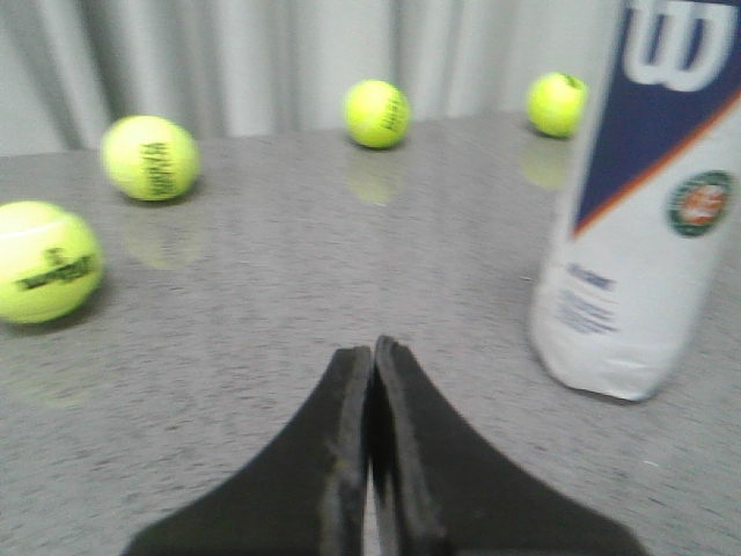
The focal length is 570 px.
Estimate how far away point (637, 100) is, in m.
0.22
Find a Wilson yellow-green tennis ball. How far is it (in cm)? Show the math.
Pixel: (151, 156)
Endpoints: (150, 116), (150, 199)
Size in pixels = 199 - 116 = 83 px
Actual size ≈ 6.4 cm
Distance = focal length · actual size / size in pixels = 570 · 6.4 / 83 = 44.0 cm
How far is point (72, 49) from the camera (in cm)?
51.5
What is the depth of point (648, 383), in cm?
27.8
